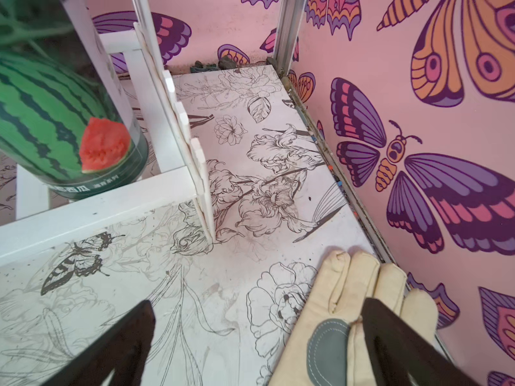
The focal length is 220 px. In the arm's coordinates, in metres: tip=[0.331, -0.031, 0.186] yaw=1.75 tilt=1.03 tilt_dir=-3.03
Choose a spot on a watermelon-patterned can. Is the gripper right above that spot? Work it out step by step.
Watermelon-patterned can: at (40, 94)
Spot straight below the gripper: (243, 327)
Offset right in the image ~ -0.099 m
Offset up in the image ~ 0.074 m
Image right, in the arm's axes = (cos(yaw), sin(yaw)) = (cos(1.75), sin(1.75)) = (-0.178, 0.984)
Image up, in the arm's axes = (-sin(yaw), cos(yaw)) = (-0.984, -0.178)
Move = offset right * image right + offset up * image up = -0.099 * (-0.178, 0.984) + 0.074 * (-0.984, -0.178) = (-0.055, -0.111) m
Goal = tip + move = (0.331, -0.031) + (-0.055, -0.111) = (0.276, -0.142) m
Distance to move = sqrt((-0.055)**2 + (-0.111)**2) = 0.124 m
Lined up (within 0.02 m)? 0.124 >= 0.02, so no
